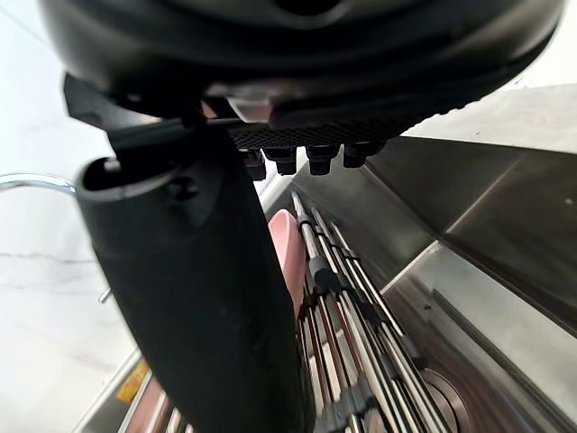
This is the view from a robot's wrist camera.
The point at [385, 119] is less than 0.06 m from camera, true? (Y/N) N
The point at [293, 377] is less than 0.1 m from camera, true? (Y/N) Y
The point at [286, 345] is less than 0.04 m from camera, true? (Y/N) N
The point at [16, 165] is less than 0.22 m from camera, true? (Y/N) N
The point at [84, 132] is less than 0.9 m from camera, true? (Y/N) Y
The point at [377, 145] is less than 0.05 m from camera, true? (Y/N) N
